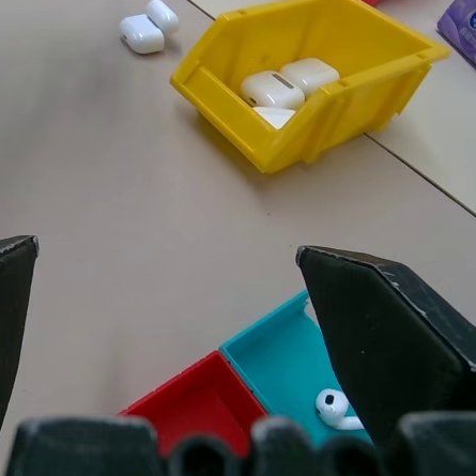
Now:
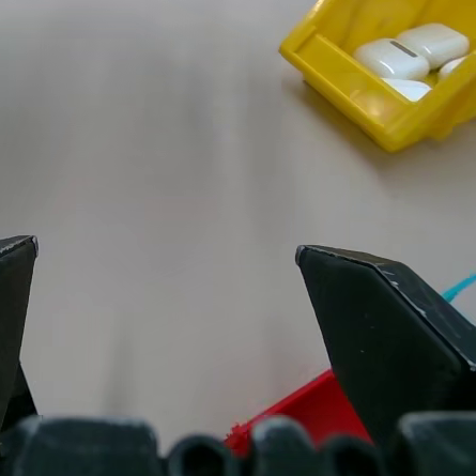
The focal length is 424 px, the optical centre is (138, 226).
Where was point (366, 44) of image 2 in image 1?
[251, 76]
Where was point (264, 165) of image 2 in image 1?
[151, 188]
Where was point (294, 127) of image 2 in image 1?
[183, 152]
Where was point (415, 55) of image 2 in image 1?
[292, 86]
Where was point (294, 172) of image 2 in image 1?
[178, 194]
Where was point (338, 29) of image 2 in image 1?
[222, 63]
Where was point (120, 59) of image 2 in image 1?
[24, 88]
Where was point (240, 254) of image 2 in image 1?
[119, 272]
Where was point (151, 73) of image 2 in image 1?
[53, 102]
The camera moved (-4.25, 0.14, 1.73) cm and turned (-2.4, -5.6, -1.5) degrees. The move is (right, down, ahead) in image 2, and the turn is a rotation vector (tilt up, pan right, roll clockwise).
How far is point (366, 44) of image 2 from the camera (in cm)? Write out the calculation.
Match in image 1: (251, 76)
Lens distortion: small
Corrected for the turn = (251, 76) rotated by (2.4, 5.6, 1.5) degrees = (303, 54)
Parallax in x = 303 - 366 = -63 px
Pixels from centre = 303 - 138 = 165 px
Depth = (focal length · move right - pixels from centre · move ahead) / parallax = (424 · (-4.25) - 165 · 1.73) / (-63) = (-1802 - 285.45) / (-63) = -2087.45 / (-63) = 33.1 cm
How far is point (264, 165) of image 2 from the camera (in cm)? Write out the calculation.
Match in image 1: (151, 188)
Lens distortion: small
Corrected for the turn = (151, 188) rotated by (2.4, 5.6, 1.5) degrees = (194, 171)
Parallax in x = 194 - 264 = -70 px
Pixels from centre = 194 - 138 = 56 px
Depth = (focal length · move right - pixels from centre · move ahead) / parallax = (424 · (-4.25) - 56 · 1.73) / (-70) = (-1802 - 96.88) / (-70) = -1898.88 / (-70) = 27.1 cm
